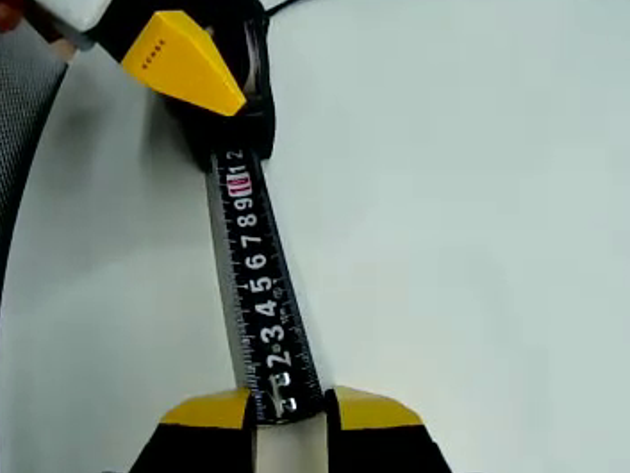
1. Is the camera more than 40 centimeters away from the surface at column 77, row 132? Reply YES or NO.
NO.
2. Camera-to-surface at column 134, row 229 range, in cm? No need to be exact.
16
3. what depth is the blade at
In cm, please. No need to be exact.
14
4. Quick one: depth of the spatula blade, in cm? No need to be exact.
Not in frame.
